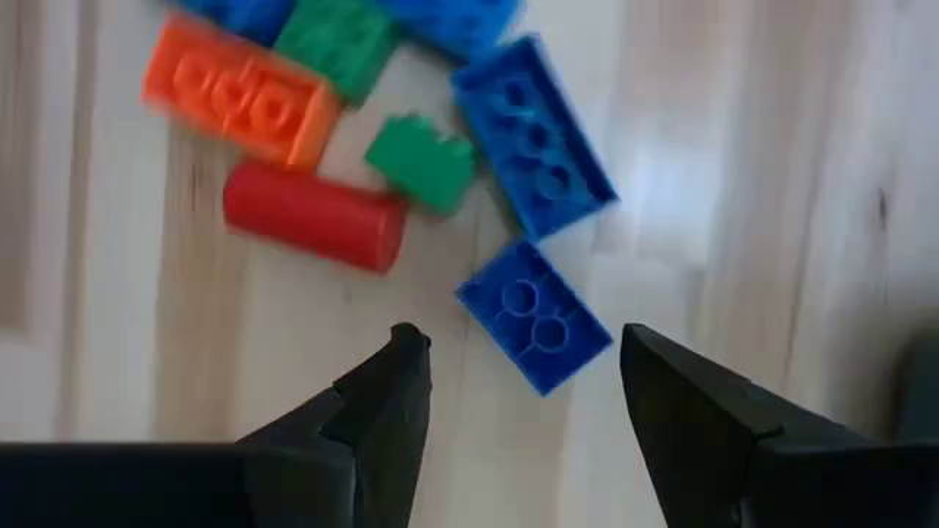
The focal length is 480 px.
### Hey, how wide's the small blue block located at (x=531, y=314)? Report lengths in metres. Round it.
0.03 metres

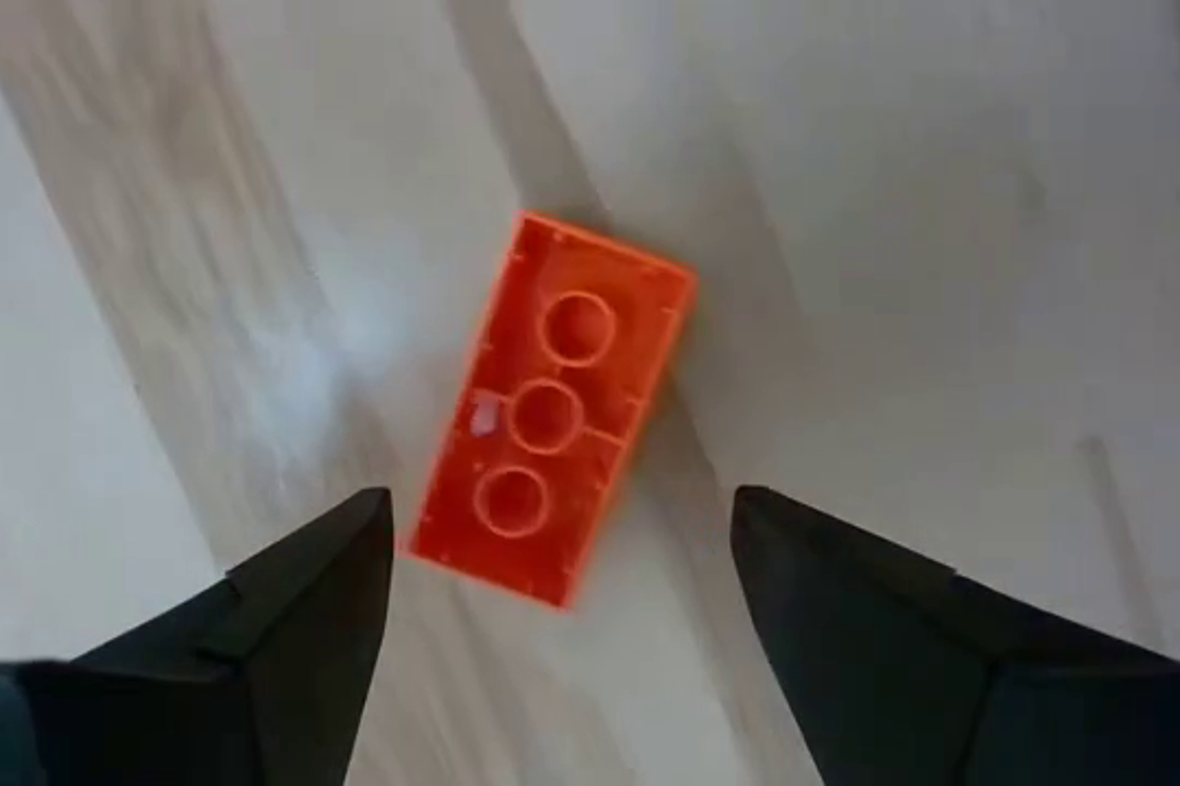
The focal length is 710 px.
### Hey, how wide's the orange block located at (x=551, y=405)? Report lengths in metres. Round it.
0.03 metres

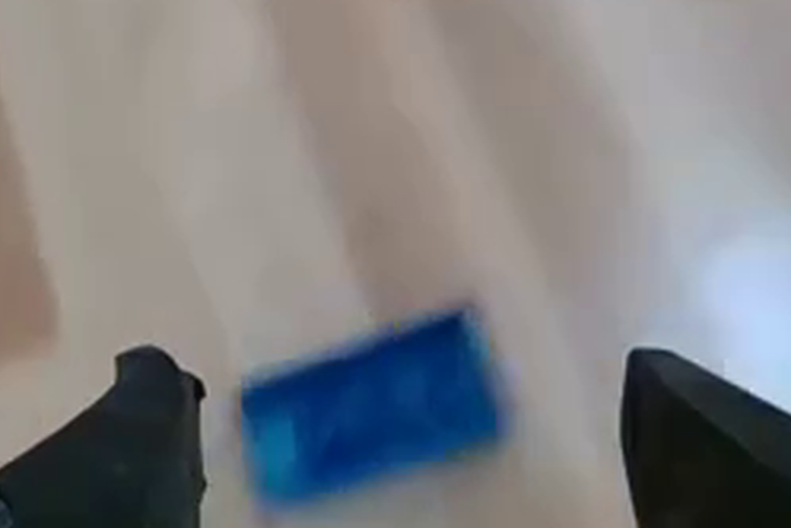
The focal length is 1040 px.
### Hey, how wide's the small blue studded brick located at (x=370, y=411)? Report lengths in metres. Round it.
0.03 metres

